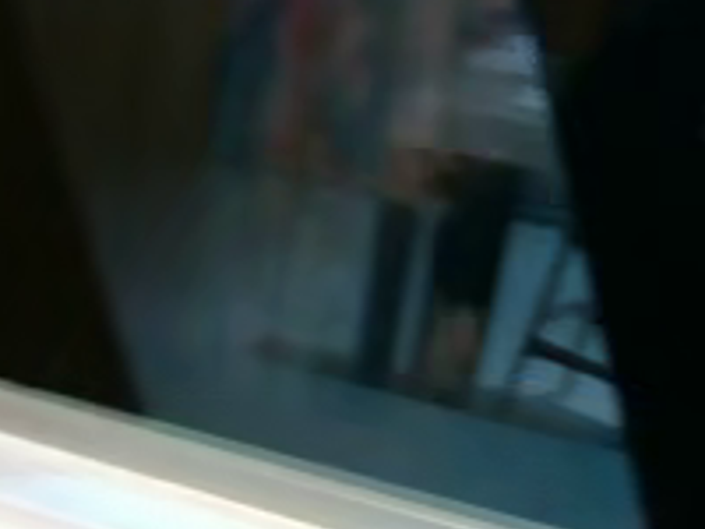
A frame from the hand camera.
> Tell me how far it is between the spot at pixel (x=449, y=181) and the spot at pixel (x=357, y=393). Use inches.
4 inches
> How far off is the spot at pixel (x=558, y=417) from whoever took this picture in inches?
17 inches
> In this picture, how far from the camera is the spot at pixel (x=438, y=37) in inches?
16 inches
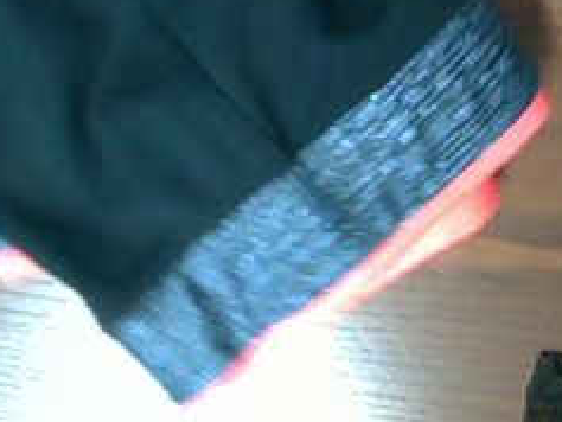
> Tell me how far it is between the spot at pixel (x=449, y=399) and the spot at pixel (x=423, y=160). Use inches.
4 inches
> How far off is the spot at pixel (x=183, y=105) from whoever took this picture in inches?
9 inches
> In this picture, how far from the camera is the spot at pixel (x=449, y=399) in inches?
11 inches
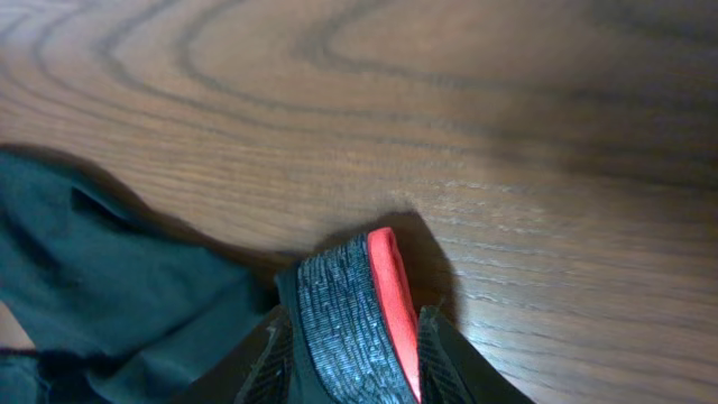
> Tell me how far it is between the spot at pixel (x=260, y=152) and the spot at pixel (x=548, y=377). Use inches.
7 inches
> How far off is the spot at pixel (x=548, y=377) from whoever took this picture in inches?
6 inches
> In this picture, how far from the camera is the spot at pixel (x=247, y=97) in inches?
9 inches
